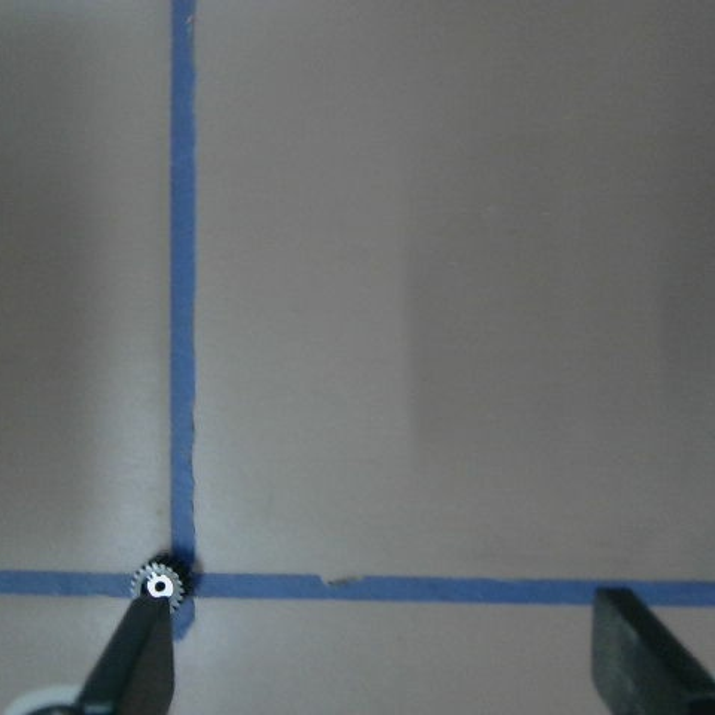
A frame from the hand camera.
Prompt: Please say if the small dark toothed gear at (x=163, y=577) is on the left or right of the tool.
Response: left

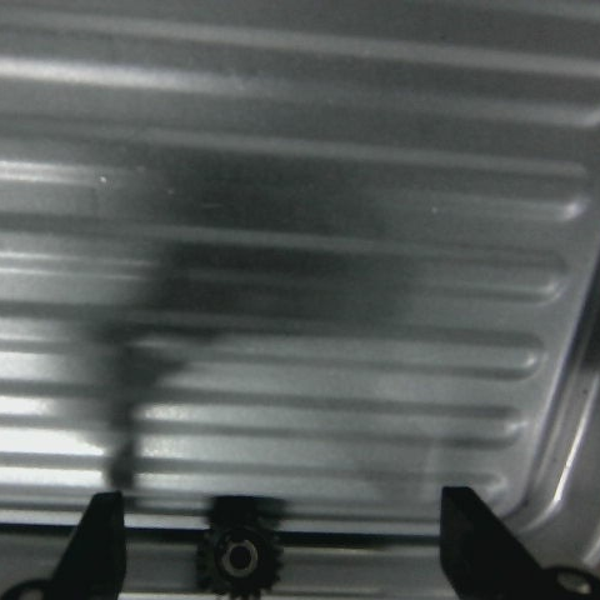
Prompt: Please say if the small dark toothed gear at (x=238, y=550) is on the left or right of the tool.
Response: left

